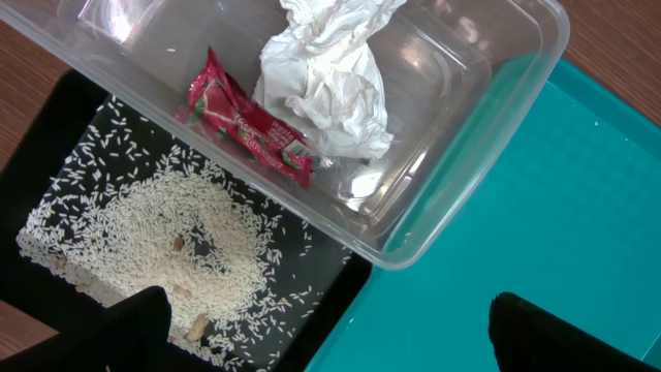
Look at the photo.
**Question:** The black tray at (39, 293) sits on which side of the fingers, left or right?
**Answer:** Left.

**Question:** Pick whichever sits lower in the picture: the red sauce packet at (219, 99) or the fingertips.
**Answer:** The fingertips.

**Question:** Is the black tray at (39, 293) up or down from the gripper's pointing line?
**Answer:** Down.

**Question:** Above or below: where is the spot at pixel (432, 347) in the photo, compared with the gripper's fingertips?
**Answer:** Below.

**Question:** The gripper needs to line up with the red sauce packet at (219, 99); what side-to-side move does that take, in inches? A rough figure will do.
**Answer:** Left: 3 inches.

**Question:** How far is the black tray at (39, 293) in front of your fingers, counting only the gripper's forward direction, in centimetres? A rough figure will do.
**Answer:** Around 14 centimetres.

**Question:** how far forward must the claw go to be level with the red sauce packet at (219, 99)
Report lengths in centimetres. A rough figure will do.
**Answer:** Around 18 centimetres.

